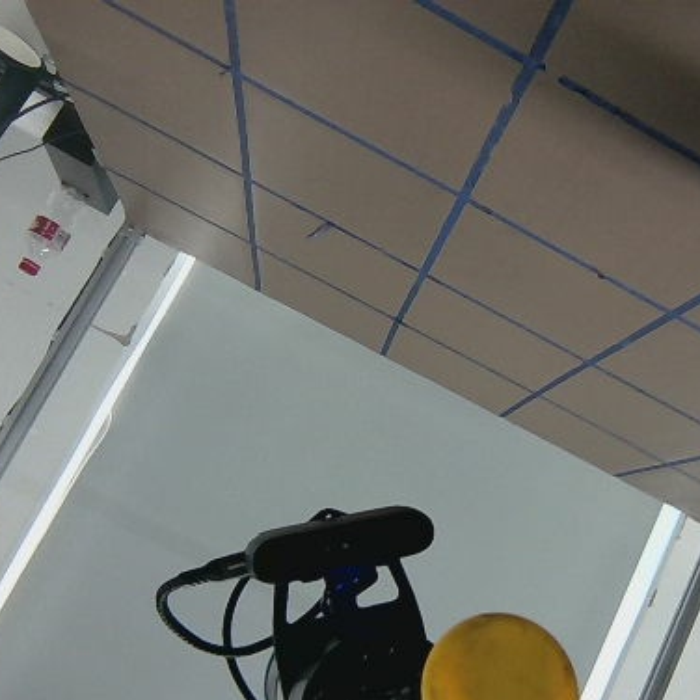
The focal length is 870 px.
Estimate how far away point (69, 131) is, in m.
1.28
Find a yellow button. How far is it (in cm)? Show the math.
Location: (499, 680)
Opposite edges: (421, 694), (578, 694)
Apparent span = 578 - 421 = 157 px
Actual span ≈ 3.9 cm
Depth = focal length * actual span / apparent span = 870 * 3.9 / 157 = 21.6 cm
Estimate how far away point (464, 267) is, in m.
0.99
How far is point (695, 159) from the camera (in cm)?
62.1
